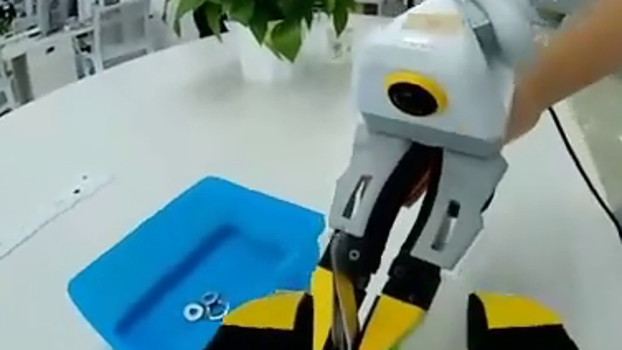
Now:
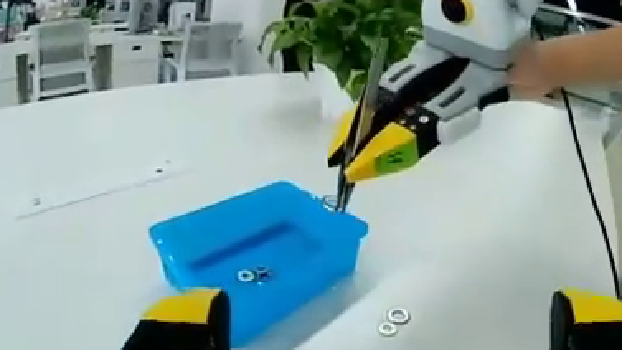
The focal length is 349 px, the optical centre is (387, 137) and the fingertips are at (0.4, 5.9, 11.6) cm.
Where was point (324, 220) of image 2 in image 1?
[270, 214]
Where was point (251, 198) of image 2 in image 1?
[178, 207]
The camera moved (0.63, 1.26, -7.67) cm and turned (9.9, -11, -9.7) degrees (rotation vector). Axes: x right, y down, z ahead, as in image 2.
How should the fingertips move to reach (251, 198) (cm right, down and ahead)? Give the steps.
Same point in image 1: (178, 207)
Lens distortion: large, but it has little effect on this depth
With the camera's turn undone = (178, 207) rotated by (-9.9, 11, 9.7) degrees = (241, 233)
Disparity in y = 233 − 198 = 35 px
Pixels from centre = 233 − 137 = 96 px
Depth = (focal length × move down − pixels from centre × move ahead) / disparity = (349 × 1.26 − 96 × (-7.67)) / 35 = (439.74 − (-736.32)) / 35 = 1176.06 / 35 = 33.6 cm
Right of the camera ≈ -14.1 cm
Down from the camera ≈ 6.3 cm
From the fingertips = (right, down, depth) − fingertips = (-14.1, 6.3, 33.6) − (0.4, 5.9, 11.6) = (-14.5, 0.4, 22.0) cm
Between the fingers? no
